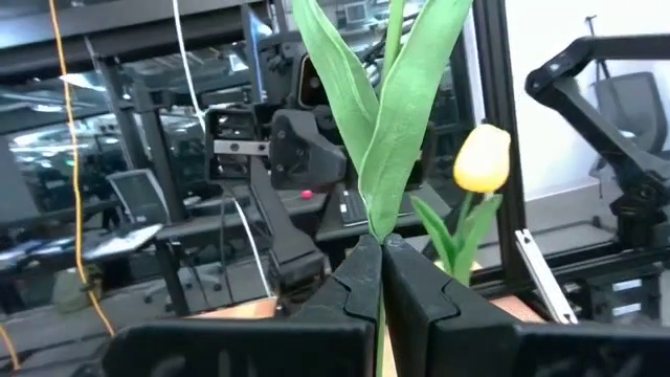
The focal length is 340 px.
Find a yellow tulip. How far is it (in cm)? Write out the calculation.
Position in the image: (483, 158)
Edges: (474, 191), (495, 127)
Size in the image = √((495 - 474)² + (191 - 127)²) = 67 px
True size ≈ 4.8 cm
Depth = focal length · true size / size in the image = 340 · 4.8 / 67 = 24.4 cm
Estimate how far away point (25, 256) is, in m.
1.77
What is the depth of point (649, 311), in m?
0.57
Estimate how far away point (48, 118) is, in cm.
309.3
